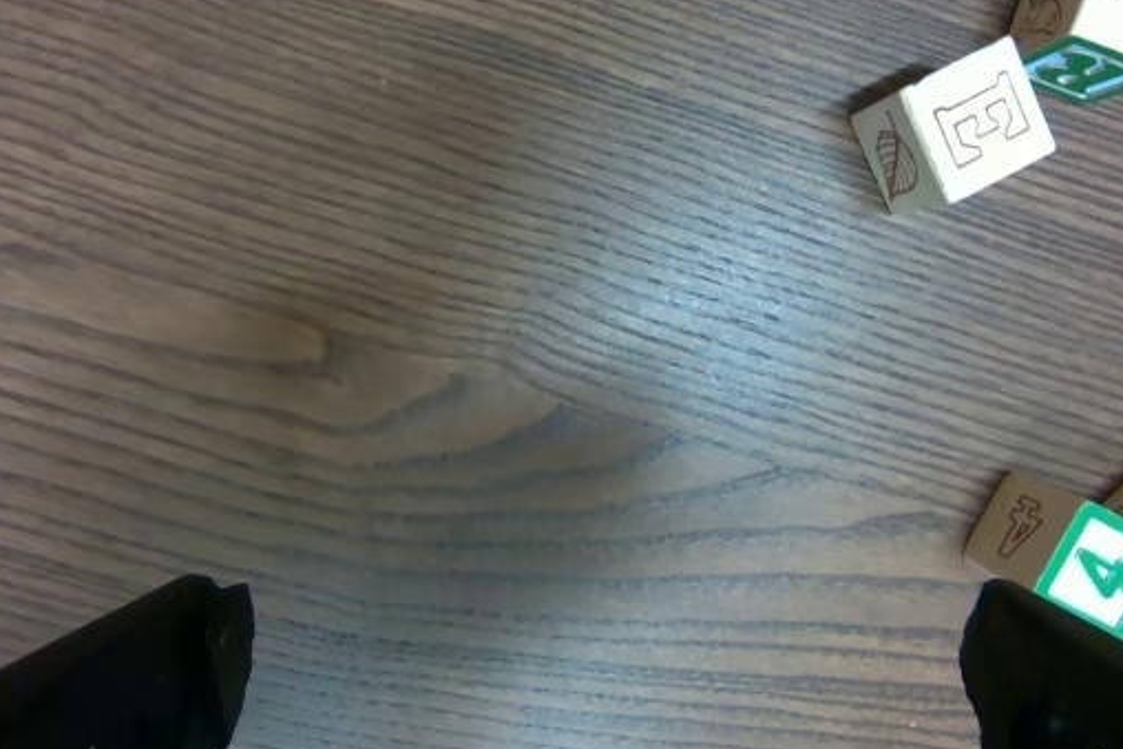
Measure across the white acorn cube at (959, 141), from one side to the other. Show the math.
Physical span ≈ 3.0 cm
Opposite edges: (927, 78), (983, 189)
Span in the image = √((983 - 927)² + (189 - 78)²) = 124 px
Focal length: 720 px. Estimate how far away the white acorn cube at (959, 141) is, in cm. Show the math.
Depth = focal length · physical span / span in the image = 720 · 3.0 / 124 = 17.4 cm
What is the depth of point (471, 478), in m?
0.20
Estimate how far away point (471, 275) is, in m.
0.20
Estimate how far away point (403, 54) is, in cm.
19.1
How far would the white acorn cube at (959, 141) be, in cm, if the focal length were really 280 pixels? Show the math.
Depth = focal length · physical span / span in the image = 280 · 3.0 / 124 = 6.8 cm
